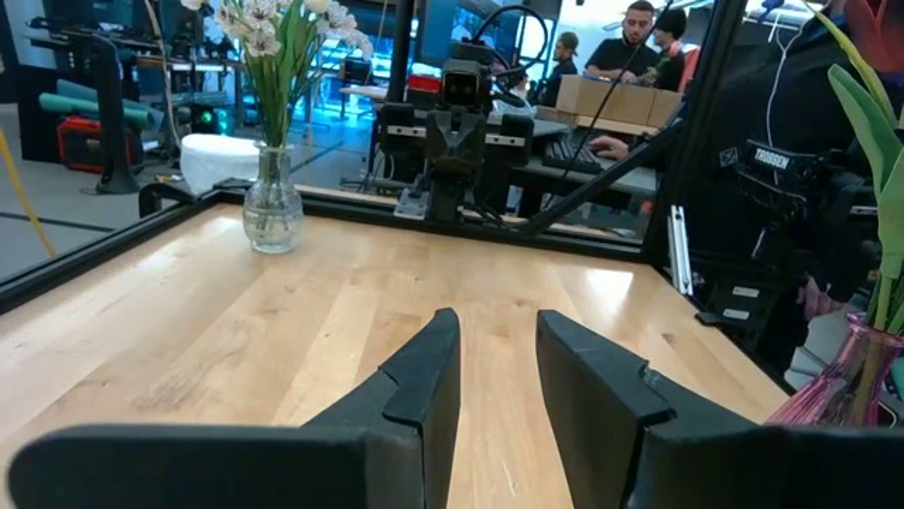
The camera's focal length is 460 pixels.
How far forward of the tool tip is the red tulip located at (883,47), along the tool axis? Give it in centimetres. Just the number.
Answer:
12.4
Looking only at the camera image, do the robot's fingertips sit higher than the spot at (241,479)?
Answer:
yes
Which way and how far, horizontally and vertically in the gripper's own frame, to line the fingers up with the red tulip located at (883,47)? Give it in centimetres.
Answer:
right 17.8, up 7.5
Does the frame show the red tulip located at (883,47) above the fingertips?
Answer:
yes
